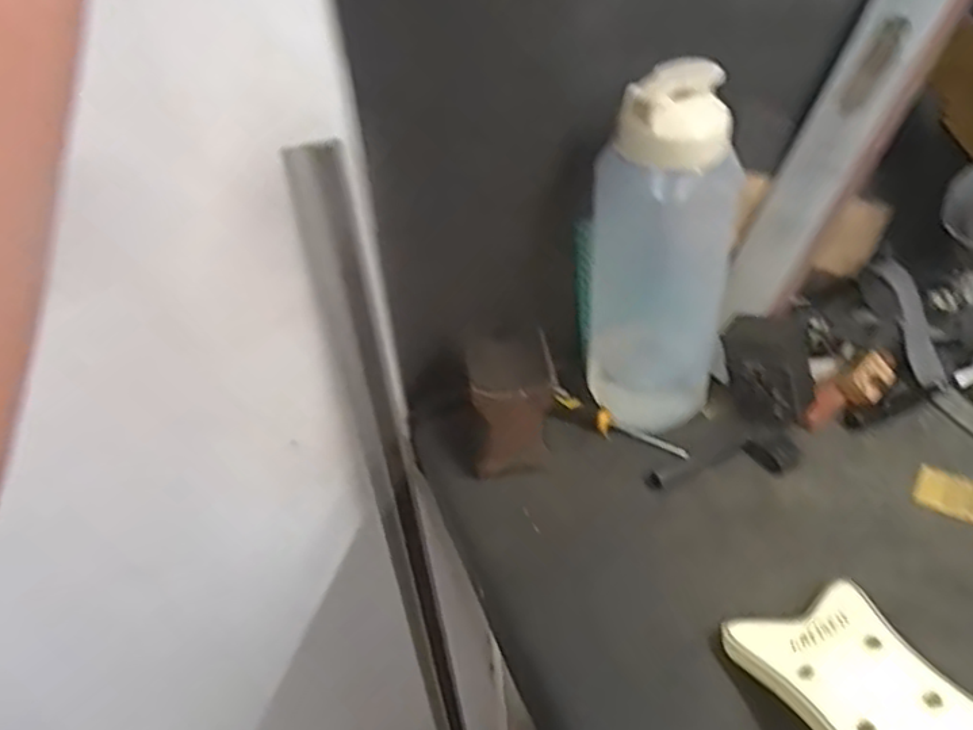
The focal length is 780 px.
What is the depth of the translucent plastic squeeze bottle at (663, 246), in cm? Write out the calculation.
Endpoints: (684, 56), (635, 433)
Actual span: about 27.2 cm
Apparent span = sqrt((684 - 635)^2 + (433 - 56)^2) = 380 px
Distance from the camera = focal length * actual span / apparent span = 780 * 27.2 / 380 = 55.8 cm
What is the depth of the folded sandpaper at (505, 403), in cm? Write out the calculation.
Endpoints: (505, 334), (519, 474)
Actual span: about 10.4 cm
Apparent span = sqrt((519 - 505)^2 + (474 - 334)^2) = 141 px
Distance from the camera = focal length * actual span / apparent span = 780 * 10.4 / 141 = 57.5 cm
